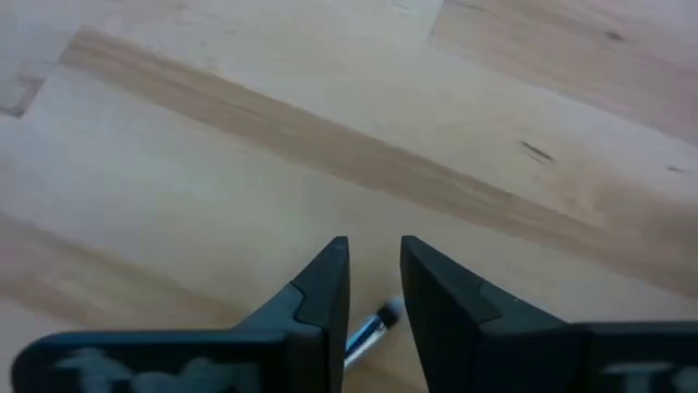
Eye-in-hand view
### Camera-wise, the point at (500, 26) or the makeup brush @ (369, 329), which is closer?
It looks like the makeup brush @ (369, 329) is nearer.

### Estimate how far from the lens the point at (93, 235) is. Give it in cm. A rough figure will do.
Close to 12 centimetres.

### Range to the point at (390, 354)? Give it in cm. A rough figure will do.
About 11 centimetres from the camera.

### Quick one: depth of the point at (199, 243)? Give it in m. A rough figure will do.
Somewhere near 0.12 metres.

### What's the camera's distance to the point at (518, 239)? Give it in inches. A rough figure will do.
Around 5 inches.

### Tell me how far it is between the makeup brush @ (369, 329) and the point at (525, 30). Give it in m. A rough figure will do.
Estimated: 0.12 metres.

